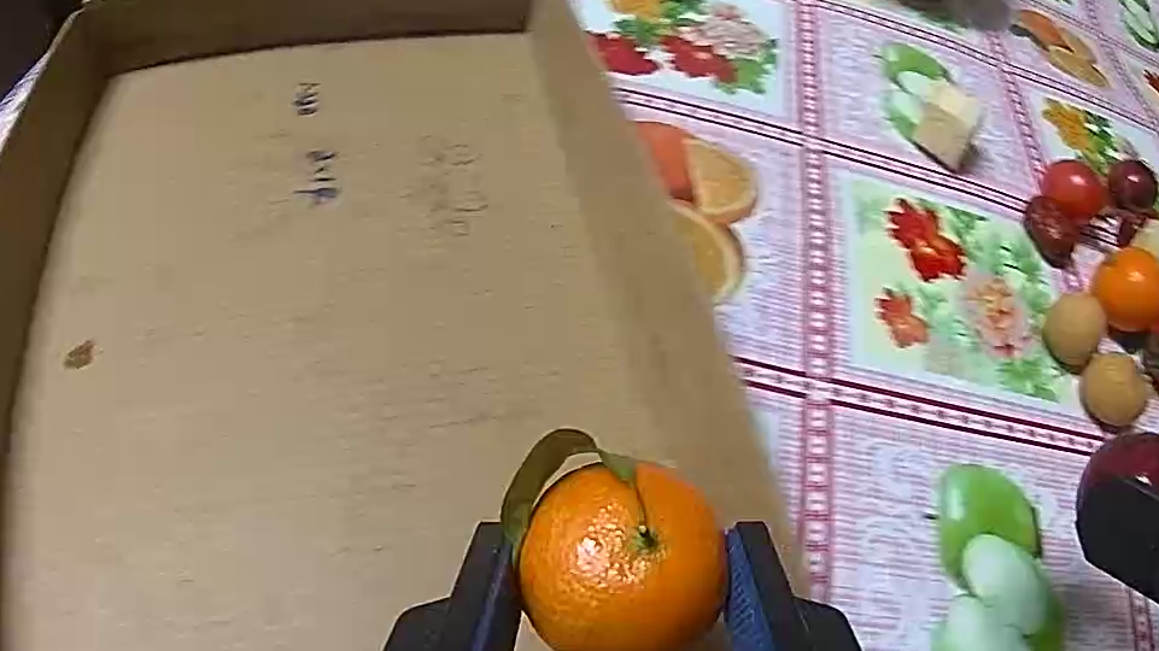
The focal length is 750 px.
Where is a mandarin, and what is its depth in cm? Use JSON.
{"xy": [624, 581], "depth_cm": 10.3}
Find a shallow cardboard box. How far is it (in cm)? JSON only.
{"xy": [271, 346], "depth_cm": 19.6}
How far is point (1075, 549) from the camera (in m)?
0.204
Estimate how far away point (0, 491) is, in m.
0.153
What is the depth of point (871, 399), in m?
0.227
